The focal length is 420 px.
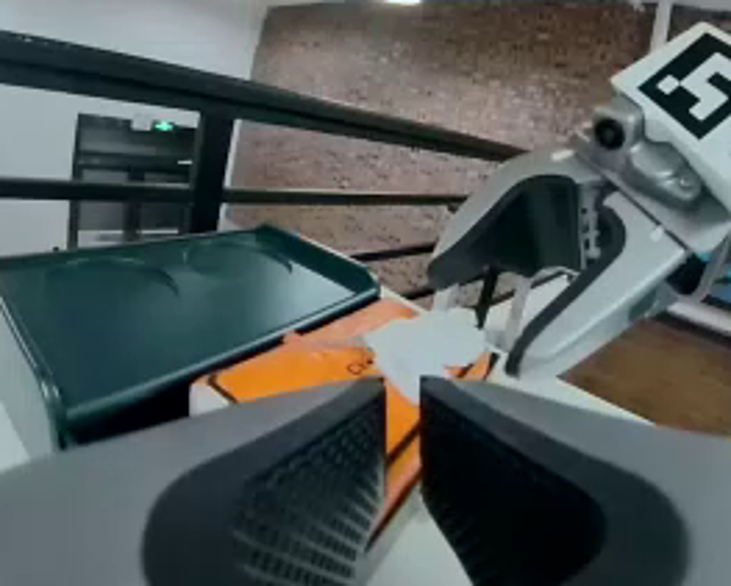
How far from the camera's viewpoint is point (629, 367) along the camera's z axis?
2.127 meters

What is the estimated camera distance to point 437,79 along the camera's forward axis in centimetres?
339.4

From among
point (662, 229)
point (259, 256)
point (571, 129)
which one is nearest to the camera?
point (662, 229)

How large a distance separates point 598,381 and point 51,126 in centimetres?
540.3

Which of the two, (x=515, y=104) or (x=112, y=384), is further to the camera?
(x=515, y=104)

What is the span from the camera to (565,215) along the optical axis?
0.737 ft

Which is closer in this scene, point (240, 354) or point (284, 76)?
point (240, 354)

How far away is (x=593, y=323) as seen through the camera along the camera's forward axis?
155 millimetres

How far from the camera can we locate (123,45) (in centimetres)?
382.4

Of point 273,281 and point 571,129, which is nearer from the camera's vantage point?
point 273,281

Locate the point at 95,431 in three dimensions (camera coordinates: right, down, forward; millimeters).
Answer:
(-110, 61, 164)

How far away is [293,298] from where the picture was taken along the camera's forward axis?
0.298 metres

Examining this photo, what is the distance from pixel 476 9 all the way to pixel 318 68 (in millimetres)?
2043

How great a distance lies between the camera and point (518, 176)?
21.9 centimetres

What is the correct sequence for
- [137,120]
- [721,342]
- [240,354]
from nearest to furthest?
[240,354] < [721,342] < [137,120]

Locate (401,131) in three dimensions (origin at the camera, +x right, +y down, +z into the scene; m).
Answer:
(0.093, -0.427, 1.056)

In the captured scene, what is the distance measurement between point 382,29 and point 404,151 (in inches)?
53.30

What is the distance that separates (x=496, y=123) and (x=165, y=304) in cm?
342.9

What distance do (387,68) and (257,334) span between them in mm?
4137

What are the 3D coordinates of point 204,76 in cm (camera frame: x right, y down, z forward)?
(-29.9, -37.0, 66.1)

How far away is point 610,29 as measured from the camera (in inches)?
92.57

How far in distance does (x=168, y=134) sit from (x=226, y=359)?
17.545ft

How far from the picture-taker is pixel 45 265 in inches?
9.19
